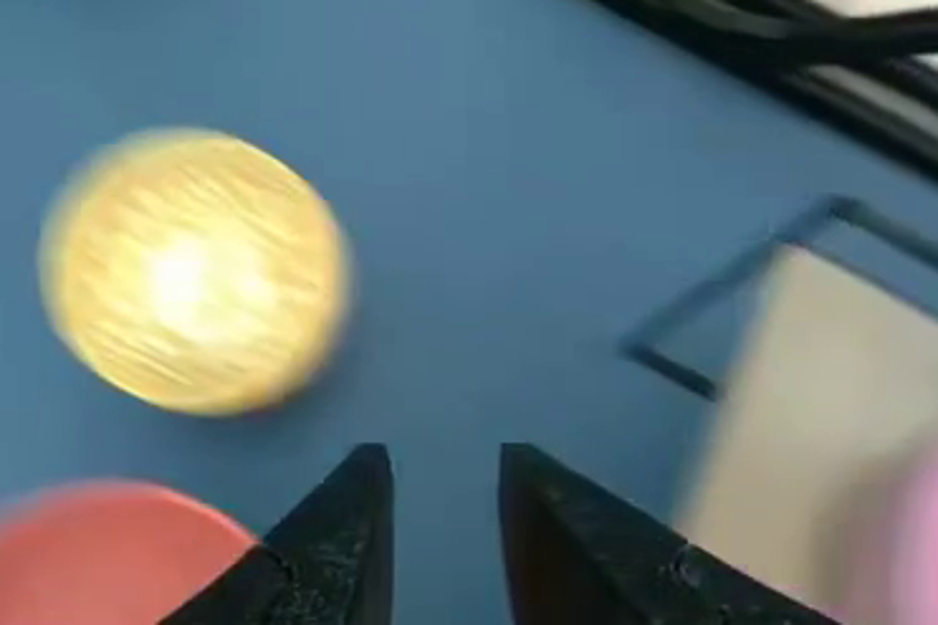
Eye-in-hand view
Query: vertical gripper-frame offset to the pink bowl @ <74, 568> (centimetres)? Use signs: + is up.
Result: -14.4
Query: For alignment with the pink bowl @ <74, 568>, is a rightward move of the end effector required?
Result: no
Query: Along the tool's pointing axis, how far past the tip is the pink bowl @ <74, 568> (centimetres)?
Result: 18.2
